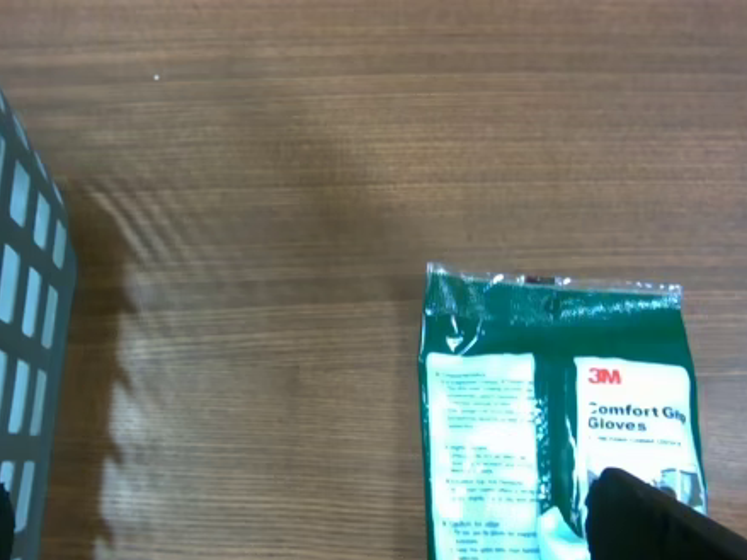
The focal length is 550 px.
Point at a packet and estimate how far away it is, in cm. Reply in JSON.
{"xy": [558, 383], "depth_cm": 26.6}
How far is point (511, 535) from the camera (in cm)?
24.8
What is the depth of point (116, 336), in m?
0.288
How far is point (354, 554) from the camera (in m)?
0.258
